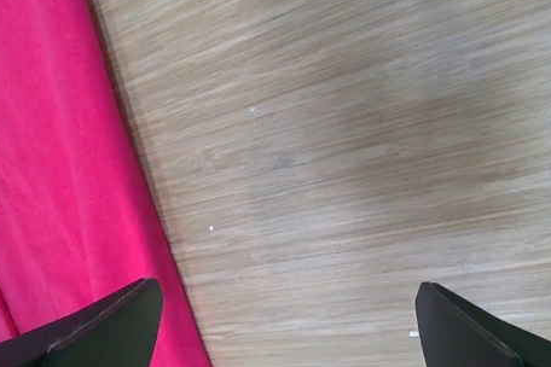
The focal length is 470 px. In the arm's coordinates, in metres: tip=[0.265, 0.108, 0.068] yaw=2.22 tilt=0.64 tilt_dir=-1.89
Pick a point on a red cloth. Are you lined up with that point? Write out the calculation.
Red cloth: at (33, 219)
Spot straight below the gripper: (339, 234)
Gap right in the picture ≈ -0.173 m
Gap up in the picture ≈ -0.015 m, ignoring height (the point only appears above the landing spot because of the viewpoint)
Picture right, in the arm's axes = (cos(yaw), sin(yaw)) = (cos(2.22), sin(2.22)) = (-0.605, 0.797)
Picture up, in the arm's axes = (-sin(yaw), cos(yaw)) = (-0.797, -0.605)
Move = gap right × picture right + gap up × picture up = -0.173 × (-0.605, 0.797) + (-0.015) × (-0.797, -0.605) = (0.117, -0.129) m
New position = tip + move = (0.265, 0.108) + (0.117, -0.129) = (0.382, -0.021) m
Distance to move = √(0.117² + (-0.129)²) = 0.174 m
Lined up (within 0.02 m)? 0.174 ≥ 0.02, so no
